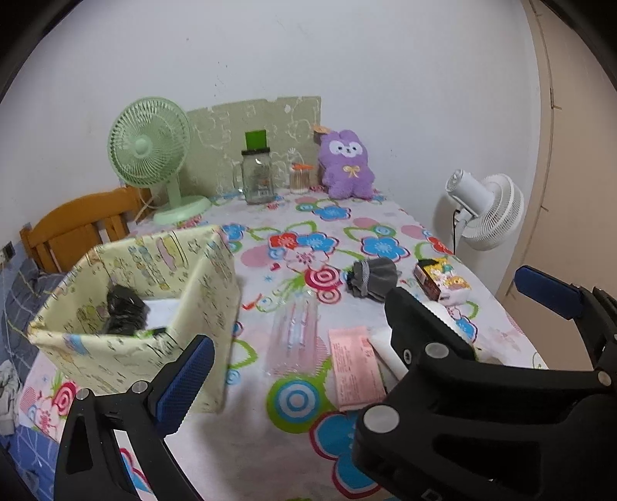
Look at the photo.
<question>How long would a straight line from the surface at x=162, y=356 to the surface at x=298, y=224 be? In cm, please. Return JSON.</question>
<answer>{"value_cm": 37.8}</answer>
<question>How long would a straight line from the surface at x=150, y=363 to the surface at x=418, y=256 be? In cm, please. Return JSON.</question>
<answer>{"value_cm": 37.1}</answer>
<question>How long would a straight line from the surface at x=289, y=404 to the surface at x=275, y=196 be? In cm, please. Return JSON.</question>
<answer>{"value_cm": 54.4}</answer>
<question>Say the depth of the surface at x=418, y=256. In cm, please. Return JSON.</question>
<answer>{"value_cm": 35.4}</answer>
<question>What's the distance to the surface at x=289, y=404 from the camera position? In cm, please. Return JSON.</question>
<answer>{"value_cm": 17.2}</answer>
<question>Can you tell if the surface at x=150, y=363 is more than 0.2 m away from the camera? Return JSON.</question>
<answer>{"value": false}</answer>
